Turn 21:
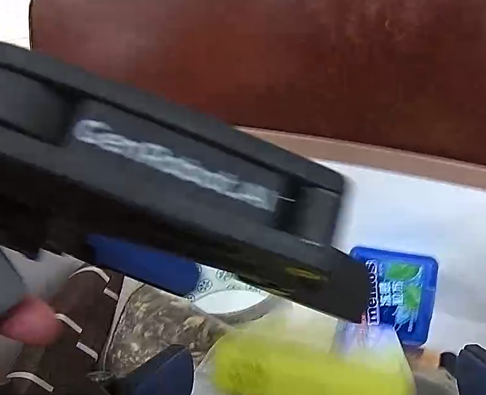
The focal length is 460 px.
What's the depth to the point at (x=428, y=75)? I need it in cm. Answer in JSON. {"value_cm": 25.9}
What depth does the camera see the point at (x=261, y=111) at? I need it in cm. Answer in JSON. {"value_cm": 32.1}
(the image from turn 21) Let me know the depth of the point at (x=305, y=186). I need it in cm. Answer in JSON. {"value_cm": 8.2}
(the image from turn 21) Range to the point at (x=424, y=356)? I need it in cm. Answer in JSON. {"value_cm": 24.8}
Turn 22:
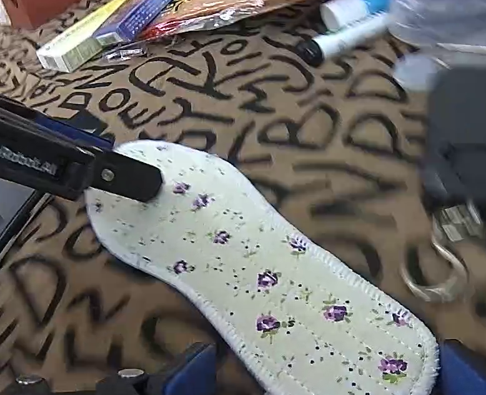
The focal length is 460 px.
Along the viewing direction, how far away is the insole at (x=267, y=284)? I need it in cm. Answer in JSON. {"value_cm": 16.5}
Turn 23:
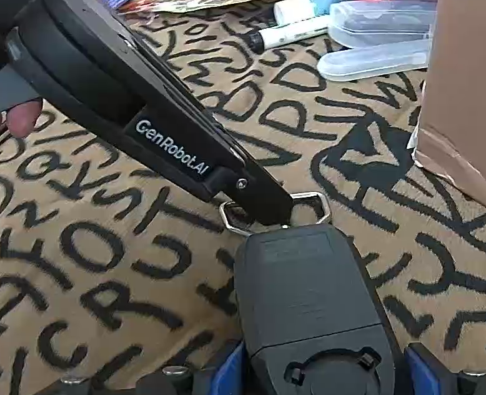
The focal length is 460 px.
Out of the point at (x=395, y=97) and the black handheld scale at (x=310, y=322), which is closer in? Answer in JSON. {"value": "black handheld scale at (x=310, y=322)"}
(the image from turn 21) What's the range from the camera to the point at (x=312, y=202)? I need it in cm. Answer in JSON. {"value_cm": 8.2}
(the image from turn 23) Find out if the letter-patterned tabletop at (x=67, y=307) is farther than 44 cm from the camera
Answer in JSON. {"value": false}
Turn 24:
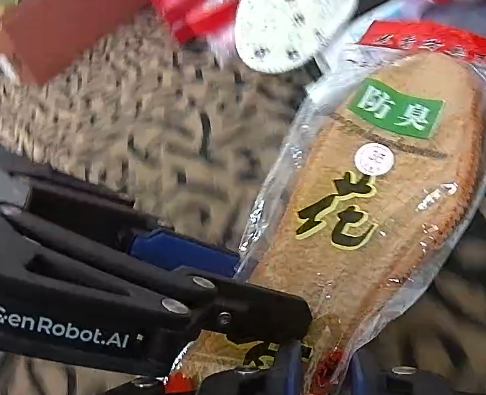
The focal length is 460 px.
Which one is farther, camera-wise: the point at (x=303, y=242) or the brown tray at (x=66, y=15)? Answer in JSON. {"value": "brown tray at (x=66, y=15)"}
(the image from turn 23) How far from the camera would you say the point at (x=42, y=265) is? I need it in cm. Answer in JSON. {"value_cm": 21.0}
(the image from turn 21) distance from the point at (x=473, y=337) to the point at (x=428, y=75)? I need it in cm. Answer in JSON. {"value_cm": 17.6}
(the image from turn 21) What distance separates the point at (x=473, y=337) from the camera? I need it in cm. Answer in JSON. {"value_cm": 27.7}
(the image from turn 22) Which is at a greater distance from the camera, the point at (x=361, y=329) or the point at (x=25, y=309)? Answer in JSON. {"value": "point at (x=25, y=309)"}
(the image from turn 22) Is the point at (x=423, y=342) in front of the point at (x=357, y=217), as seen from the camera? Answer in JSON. {"value": true}
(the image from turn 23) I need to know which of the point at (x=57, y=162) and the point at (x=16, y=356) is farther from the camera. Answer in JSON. {"value": "point at (x=57, y=162)"}
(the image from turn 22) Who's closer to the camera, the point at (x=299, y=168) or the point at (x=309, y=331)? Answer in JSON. {"value": "point at (x=309, y=331)"}
